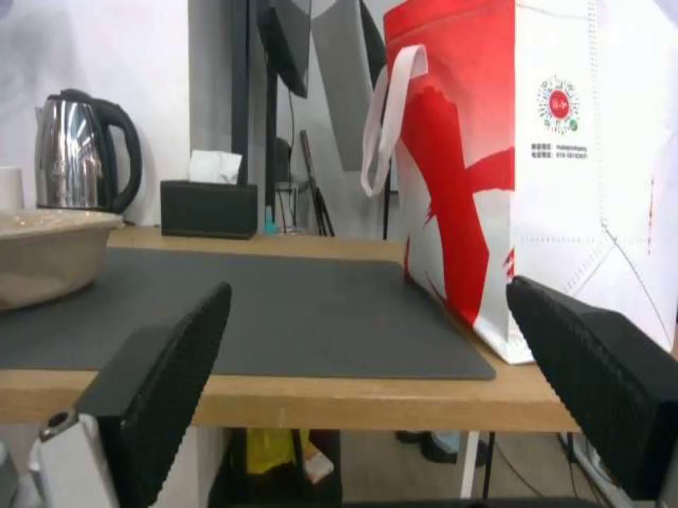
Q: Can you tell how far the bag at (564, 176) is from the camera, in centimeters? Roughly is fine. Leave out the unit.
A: 32
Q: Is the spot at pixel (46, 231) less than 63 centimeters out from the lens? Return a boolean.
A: true
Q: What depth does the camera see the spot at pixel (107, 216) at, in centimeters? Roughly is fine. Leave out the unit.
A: 49
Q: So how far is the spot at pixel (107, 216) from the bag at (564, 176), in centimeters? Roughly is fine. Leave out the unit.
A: 57
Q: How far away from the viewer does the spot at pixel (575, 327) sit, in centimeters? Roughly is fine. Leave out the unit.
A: 9
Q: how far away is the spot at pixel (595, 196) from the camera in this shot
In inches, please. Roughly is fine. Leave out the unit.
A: 13
